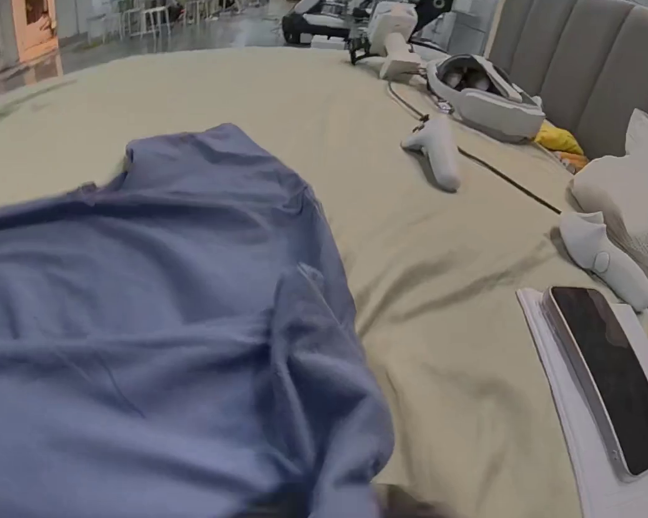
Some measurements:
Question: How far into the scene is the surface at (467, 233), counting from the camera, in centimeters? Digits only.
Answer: 30.8

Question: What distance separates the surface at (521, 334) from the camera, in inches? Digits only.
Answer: 8.9

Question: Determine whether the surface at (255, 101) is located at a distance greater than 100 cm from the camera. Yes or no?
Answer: No.

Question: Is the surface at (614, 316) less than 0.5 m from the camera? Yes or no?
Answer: Yes.

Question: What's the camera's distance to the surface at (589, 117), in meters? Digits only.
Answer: 0.537

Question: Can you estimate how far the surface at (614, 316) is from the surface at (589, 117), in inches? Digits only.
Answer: 20.4

